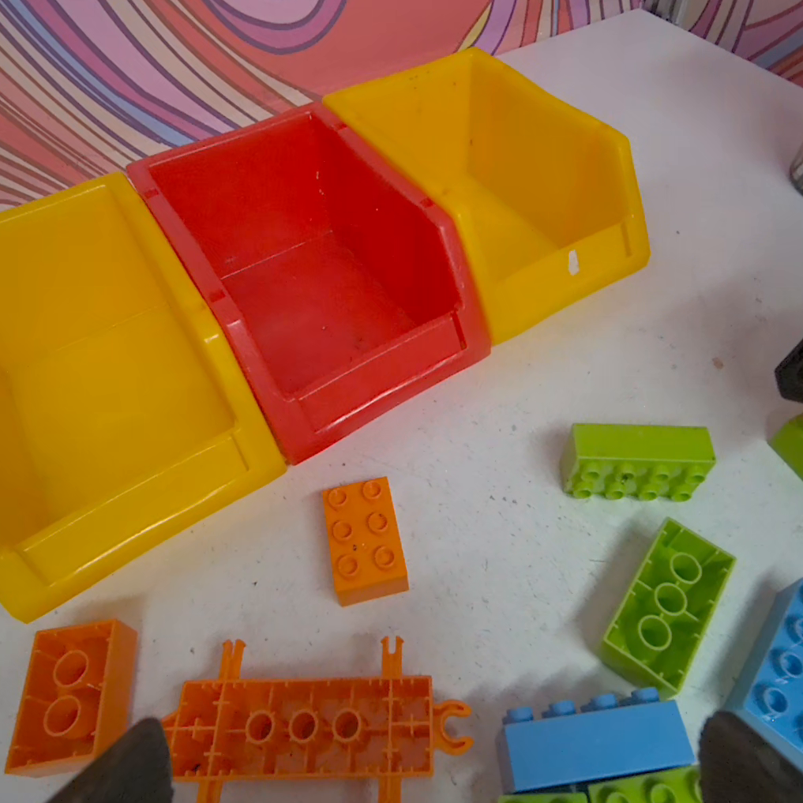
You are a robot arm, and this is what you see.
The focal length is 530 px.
> Should the jagged orange assembly go down or up in the frame in order to reach the orange bricks?
Up.
> what side of the jagged orange assembly is the gripper on, horizontally speaking, in this image?
Right.
> Considering only the image, should the orange bricks be slid left or right to align with the gripper?
Right.
